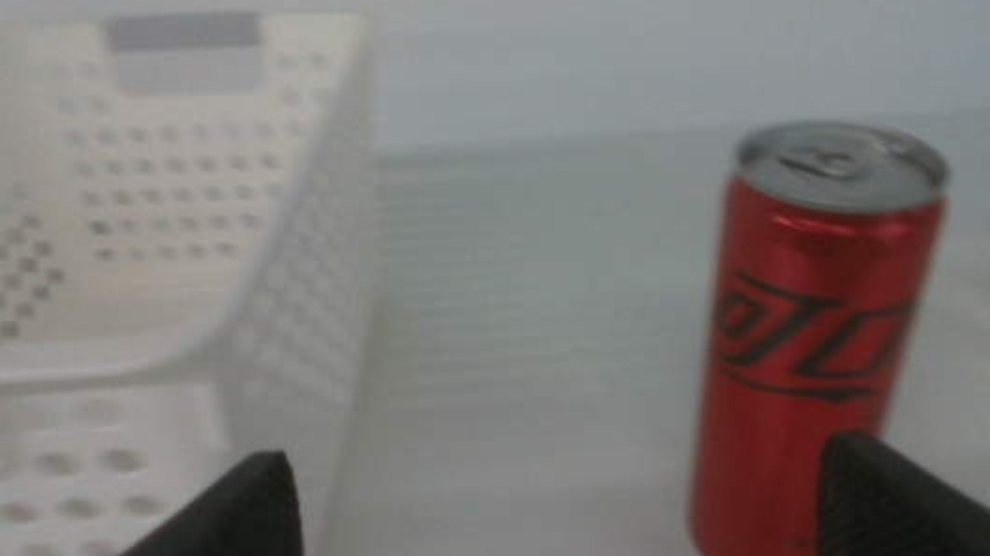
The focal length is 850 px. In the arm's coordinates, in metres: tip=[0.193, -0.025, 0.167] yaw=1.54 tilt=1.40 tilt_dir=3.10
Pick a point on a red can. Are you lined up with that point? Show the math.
Red can: pixel (816, 352)
Where the gripper would land, going straight down: below the image
Error right in the image ≈ 0.070 m
Error up in the image ≈ 0.098 m
Image right, in the arm's axes = (cos(yaw), sin(yaw)) = (cos(1.54), sin(1.54)) = (0.031, 1.000)
Image up, in the arm's axes = (-sin(yaw), cos(yaw)) = (-1.000, 0.031)
Move = error right × image right + error up × image up = 0.070 × (0.031, 1.000) + 0.098 × (-1.000, 0.031) = (-0.096, 0.073) m
New position = tip + move = (0.193, -0.025) + (-0.096, 0.073) = (0.097, 0.048) m
Length of the move = √((-0.096)² + 0.073²) = 0.121 m
Lined up (within 0.02 m)? 0.121 ≥ 0.02, so no
